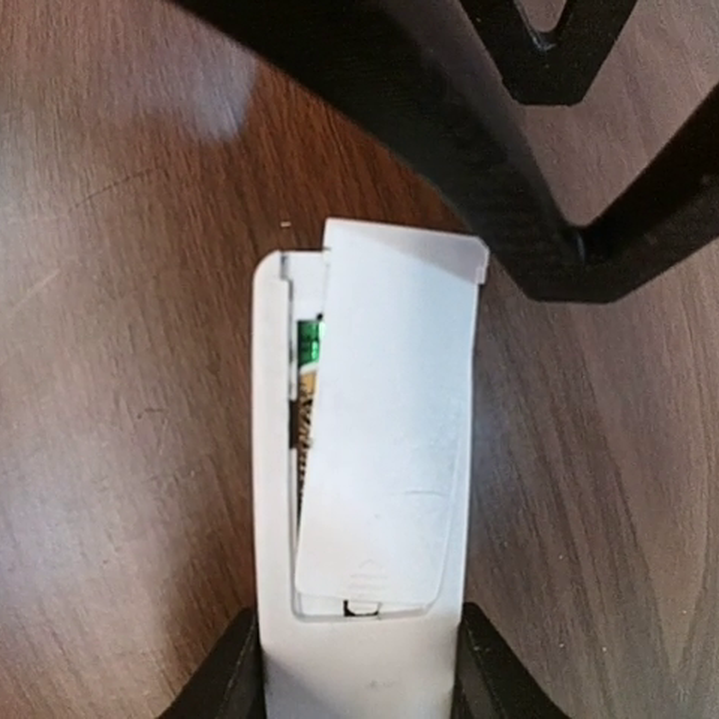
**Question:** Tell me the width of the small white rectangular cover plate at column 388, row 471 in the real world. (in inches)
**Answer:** From the image, the width of the small white rectangular cover plate at column 388, row 471 is estimated at 1.0 inches.

